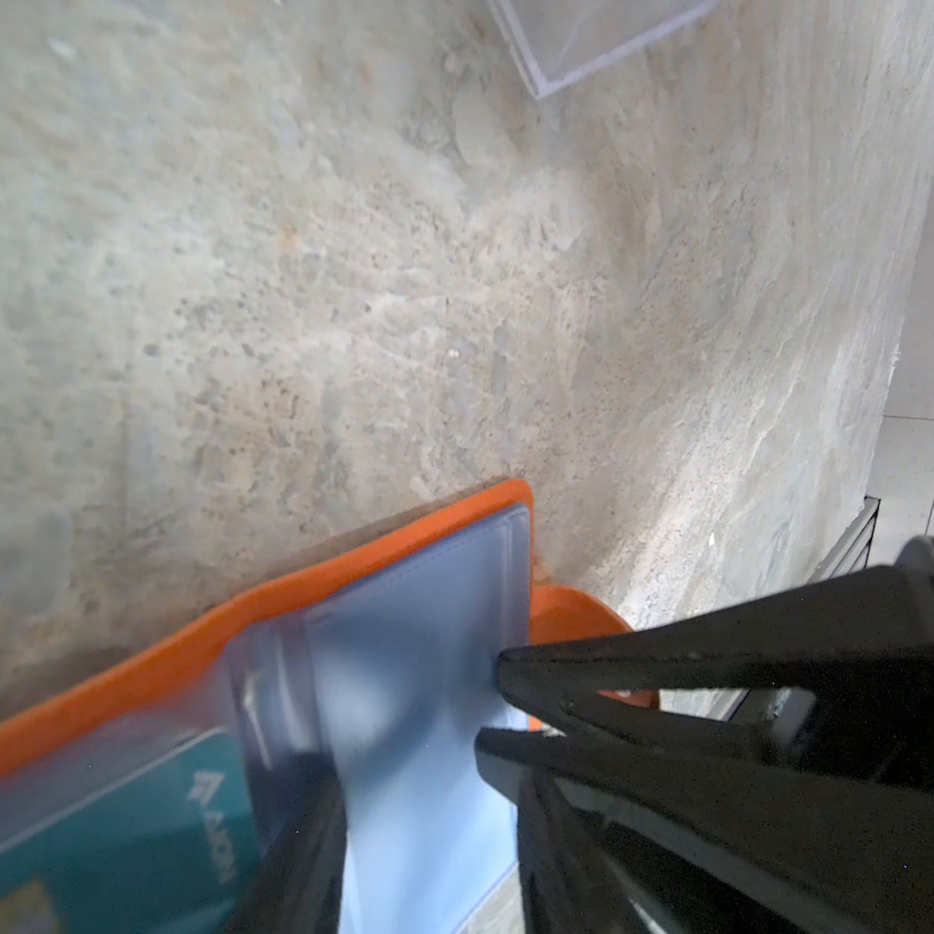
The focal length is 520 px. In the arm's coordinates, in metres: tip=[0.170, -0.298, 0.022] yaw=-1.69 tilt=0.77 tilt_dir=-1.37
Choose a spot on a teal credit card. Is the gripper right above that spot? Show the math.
Teal credit card: pixel (142, 858)
Where the gripper would land: (389, 768)
Offset right in the picture ≈ -0.044 m
Offset up in the picture ≈ 0.018 m, ignoring height (the point only appears below the landing spot because of the viewpoint)
Picture right, in the arm's axes = (cos(yaw), sin(yaw)) = (cos(-1.69), sin(-1.69)) = (-0.119, -0.993)
Picture up, in the arm's axes = (-sin(yaw), cos(yaw)) = (0.993, -0.119)
Move = offset right × picture right + offset up × picture up = -0.044 × (-0.119, -0.993) + 0.018 × (0.993, -0.119) = (0.023, 0.042) m
New position = tip + move = (0.170, -0.298) + (0.023, 0.042) = (0.193, -0.256) m
Length of the move = √(0.023² + 0.042²) = 0.048 m
Lined up (within 0.02 m)? 0.048 ≥ 0.02, so no
